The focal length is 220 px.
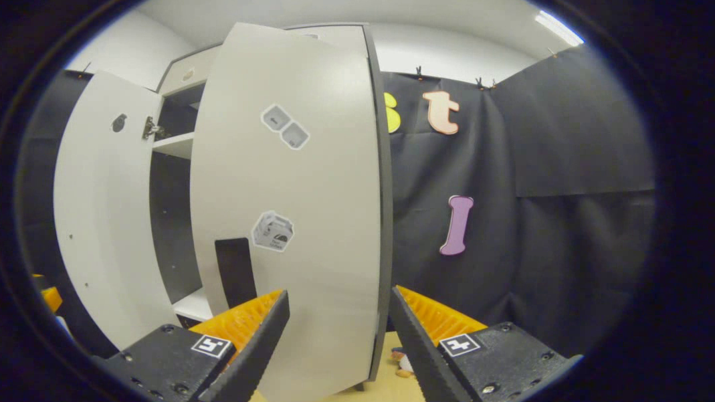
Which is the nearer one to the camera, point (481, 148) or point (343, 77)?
point (343, 77)

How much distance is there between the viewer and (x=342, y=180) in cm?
31.8

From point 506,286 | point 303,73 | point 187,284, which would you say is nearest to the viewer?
point 303,73

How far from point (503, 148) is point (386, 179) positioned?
3.192 ft

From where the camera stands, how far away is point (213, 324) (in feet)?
0.26

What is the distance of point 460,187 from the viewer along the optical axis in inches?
35.62

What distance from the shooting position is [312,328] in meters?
0.31

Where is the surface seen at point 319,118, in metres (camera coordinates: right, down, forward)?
(-0.057, -0.149, 0.311)

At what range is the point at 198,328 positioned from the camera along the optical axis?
6.9 cm

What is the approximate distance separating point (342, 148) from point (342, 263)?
0.20m

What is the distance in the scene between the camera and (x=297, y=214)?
1.002 feet

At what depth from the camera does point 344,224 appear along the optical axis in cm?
31.9

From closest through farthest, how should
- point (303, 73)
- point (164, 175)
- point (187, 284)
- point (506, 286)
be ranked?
point (303, 73) < point (164, 175) < point (187, 284) < point (506, 286)

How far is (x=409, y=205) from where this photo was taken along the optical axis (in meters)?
0.90

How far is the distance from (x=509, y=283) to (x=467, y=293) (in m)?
0.28

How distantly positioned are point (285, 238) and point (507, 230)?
1063 millimetres

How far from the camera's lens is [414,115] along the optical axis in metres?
0.93

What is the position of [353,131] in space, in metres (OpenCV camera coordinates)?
(-0.004, -0.124, 0.322)

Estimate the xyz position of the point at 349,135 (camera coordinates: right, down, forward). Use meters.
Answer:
(-0.011, -0.116, 0.320)

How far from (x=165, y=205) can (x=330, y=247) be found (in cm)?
41.1

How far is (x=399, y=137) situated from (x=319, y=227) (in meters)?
0.75

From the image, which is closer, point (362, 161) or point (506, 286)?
point (362, 161)

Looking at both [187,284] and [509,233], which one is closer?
[187,284]
